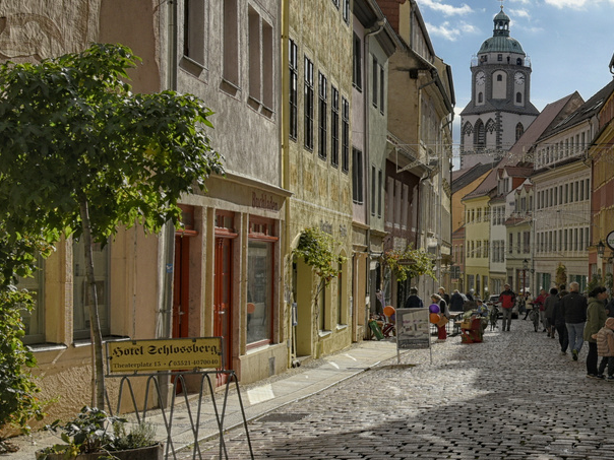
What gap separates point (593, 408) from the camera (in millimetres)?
16566

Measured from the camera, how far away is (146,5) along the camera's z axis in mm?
15878

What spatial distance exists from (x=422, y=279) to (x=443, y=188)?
47.7 feet

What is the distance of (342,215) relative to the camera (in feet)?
105

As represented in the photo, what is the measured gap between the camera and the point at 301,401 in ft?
59.2

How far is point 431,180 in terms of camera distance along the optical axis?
214ft

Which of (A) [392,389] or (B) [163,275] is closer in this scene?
(B) [163,275]

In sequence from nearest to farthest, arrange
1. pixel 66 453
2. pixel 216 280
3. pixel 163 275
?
1. pixel 66 453
2. pixel 163 275
3. pixel 216 280

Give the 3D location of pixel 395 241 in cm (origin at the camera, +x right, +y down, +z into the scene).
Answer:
(327, 41, 4962)

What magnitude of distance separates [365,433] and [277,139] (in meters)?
10.2

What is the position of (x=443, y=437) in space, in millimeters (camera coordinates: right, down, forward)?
(1338, 2019, 13235)

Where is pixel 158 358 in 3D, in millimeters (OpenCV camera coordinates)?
(-1080, 944, 10242)

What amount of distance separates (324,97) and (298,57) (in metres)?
3.65

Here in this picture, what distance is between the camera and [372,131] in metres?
38.8

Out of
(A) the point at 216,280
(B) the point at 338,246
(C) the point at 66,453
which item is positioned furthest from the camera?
(B) the point at 338,246

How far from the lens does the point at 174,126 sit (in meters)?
9.69

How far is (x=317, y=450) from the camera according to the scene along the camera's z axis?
40.9 feet

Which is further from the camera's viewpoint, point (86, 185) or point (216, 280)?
point (216, 280)

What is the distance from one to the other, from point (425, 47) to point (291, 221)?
35.9 m

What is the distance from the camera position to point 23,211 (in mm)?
9574

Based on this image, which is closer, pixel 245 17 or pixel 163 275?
pixel 163 275

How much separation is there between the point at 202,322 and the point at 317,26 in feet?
35.8

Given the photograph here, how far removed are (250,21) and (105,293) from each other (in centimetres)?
742
